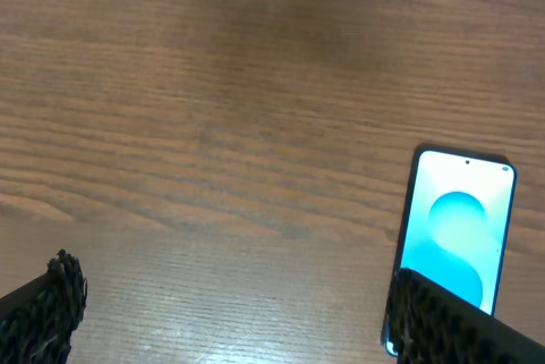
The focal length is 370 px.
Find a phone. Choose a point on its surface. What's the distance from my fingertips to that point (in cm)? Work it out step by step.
Where the fingertips would meet: at (232, 292), depth ≈ 9.5 cm
Phone: at (461, 187), depth ≈ 27.5 cm
Forward = object depth - fingertip depth = 27.5 - 9.5 = 18.0 cm
Right of the fingertips ≈ 17.1 cm
Down from the fingertips ≈ -1.4 cm
Straight-line distance = √(forward² + right² + down²) = √(18.0² + 17.1² + (-1.4)²) = 24.9 cm
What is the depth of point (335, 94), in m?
0.286
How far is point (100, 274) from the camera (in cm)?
28.3
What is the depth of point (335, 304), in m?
0.280
